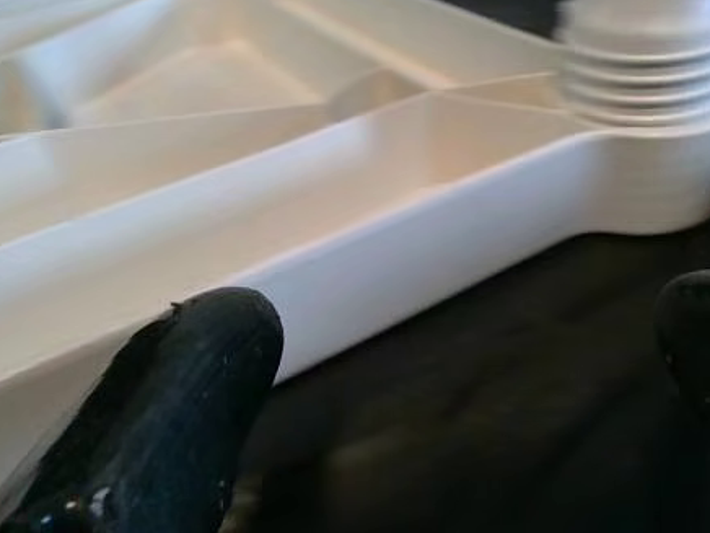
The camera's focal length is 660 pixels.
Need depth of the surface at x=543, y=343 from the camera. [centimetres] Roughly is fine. 14 cm
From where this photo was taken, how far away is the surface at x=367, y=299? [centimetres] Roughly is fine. 14 cm
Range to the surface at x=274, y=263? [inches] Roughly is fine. 5 in
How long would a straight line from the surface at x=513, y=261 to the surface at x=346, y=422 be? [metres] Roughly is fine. 0.06 m
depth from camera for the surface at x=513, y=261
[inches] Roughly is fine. 6 in
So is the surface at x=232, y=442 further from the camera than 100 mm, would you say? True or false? false
